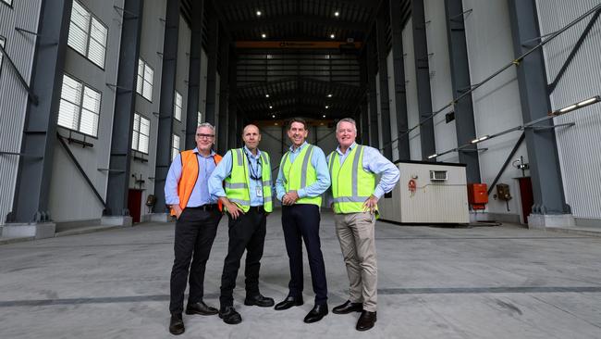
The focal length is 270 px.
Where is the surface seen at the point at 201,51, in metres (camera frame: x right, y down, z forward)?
(-8.27, -9.81, 22.80)

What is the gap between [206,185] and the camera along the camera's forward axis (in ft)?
9.23

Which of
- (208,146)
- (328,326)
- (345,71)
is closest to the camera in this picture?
(328,326)

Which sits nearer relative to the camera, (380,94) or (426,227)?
(426,227)

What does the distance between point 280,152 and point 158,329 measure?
36924 millimetres

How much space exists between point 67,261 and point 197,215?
4.69 metres

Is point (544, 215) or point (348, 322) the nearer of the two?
point (348, 322)

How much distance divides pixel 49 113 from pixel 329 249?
10.2m

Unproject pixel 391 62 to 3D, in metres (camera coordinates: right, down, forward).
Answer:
(8.61, -10.10, 25.91)

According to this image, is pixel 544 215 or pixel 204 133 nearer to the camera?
pixel 204 133

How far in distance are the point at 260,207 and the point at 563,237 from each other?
9837 millimetres

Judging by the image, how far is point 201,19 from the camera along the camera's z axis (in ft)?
73.3

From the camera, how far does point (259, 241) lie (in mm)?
3014

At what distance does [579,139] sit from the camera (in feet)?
30.4

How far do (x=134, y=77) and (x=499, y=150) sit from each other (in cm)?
1830

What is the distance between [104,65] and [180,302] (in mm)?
14540

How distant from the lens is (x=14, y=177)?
346 inches

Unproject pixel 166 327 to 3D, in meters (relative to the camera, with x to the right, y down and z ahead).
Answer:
(-1.21, 1.43, 2.48)

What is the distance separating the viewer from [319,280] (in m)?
2.74

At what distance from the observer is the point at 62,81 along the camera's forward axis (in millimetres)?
9969

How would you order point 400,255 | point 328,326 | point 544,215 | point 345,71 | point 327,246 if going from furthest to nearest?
point 345,71 → point 544,215 → point 327,246 → point 400,255 → point 328,326

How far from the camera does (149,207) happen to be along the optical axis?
54.4 ft

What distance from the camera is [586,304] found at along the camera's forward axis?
2916mm
